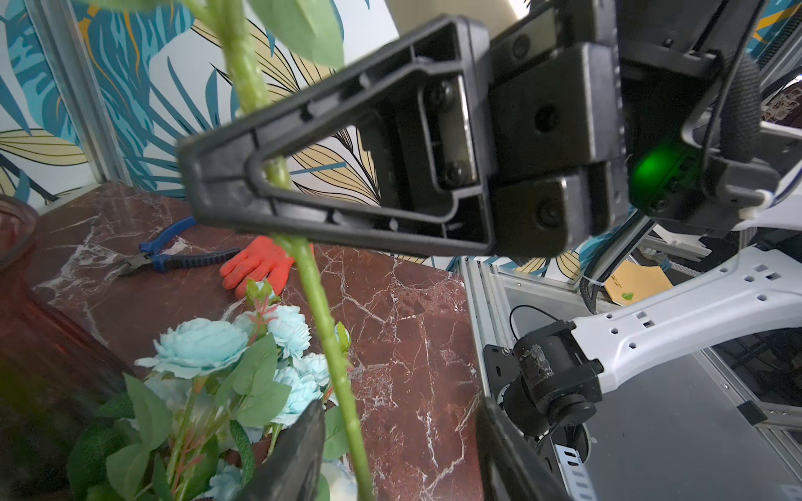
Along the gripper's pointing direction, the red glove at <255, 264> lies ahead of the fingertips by 33.6 cm.
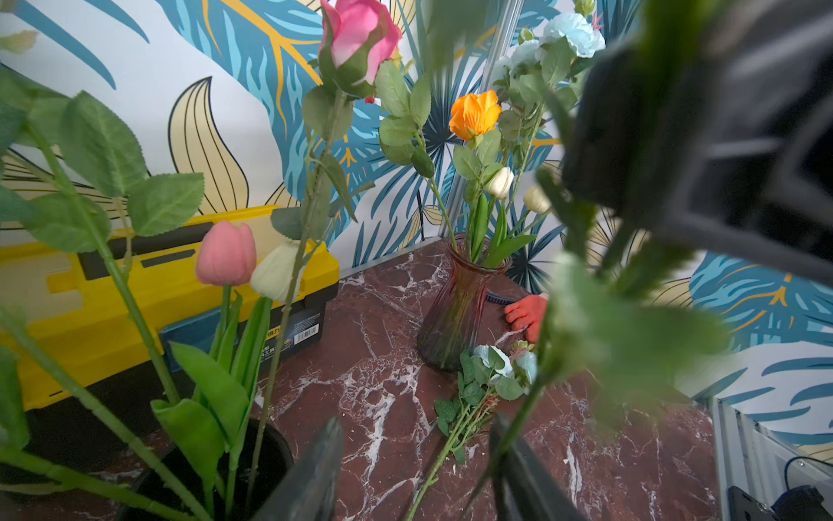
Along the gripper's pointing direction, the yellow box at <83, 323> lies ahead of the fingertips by 13.3 cm.
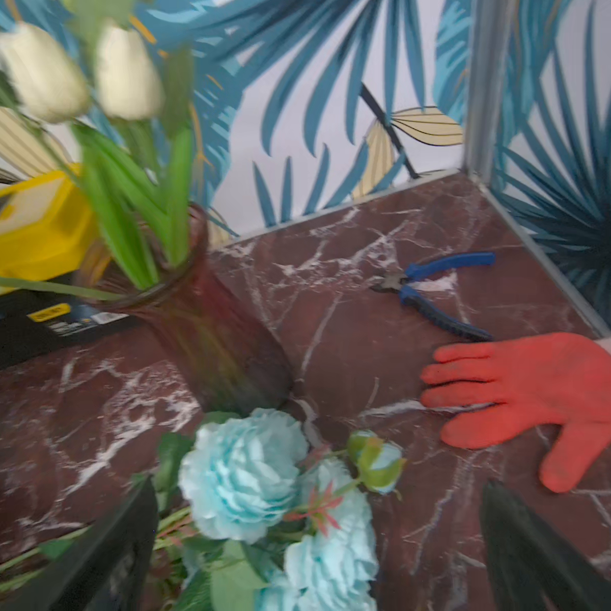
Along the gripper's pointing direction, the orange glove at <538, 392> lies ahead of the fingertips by 18.9 cm.
